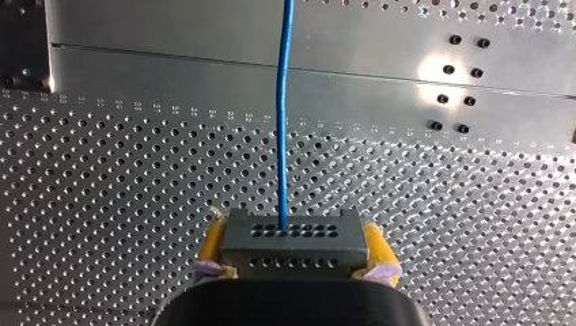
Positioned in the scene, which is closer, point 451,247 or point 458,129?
point 458,129

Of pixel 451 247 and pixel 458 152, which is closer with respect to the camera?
pixel 458 152

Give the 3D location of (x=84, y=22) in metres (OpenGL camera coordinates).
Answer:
(-0.207, 0.154, -0.416)

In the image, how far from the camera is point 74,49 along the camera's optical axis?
42.4 centimetres

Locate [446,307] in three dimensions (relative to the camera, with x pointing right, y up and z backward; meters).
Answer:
(0.201, -0.171, -0.526)

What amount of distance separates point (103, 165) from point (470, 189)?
0.420 m

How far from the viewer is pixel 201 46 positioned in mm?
424

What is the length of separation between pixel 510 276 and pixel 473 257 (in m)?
0.057

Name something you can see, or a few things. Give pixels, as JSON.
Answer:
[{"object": "grey connector", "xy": [292, 241]}]

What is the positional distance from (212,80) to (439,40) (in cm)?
24.0

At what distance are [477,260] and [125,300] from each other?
1.451ft

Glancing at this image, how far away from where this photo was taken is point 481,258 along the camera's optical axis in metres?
0.505

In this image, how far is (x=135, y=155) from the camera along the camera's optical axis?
18.07 inches

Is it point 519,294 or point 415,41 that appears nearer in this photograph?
point 415,41

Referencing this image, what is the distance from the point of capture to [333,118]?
1.471ft

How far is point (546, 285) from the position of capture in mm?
518

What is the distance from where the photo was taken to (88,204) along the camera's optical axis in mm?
477

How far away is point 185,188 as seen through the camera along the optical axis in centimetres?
47.2
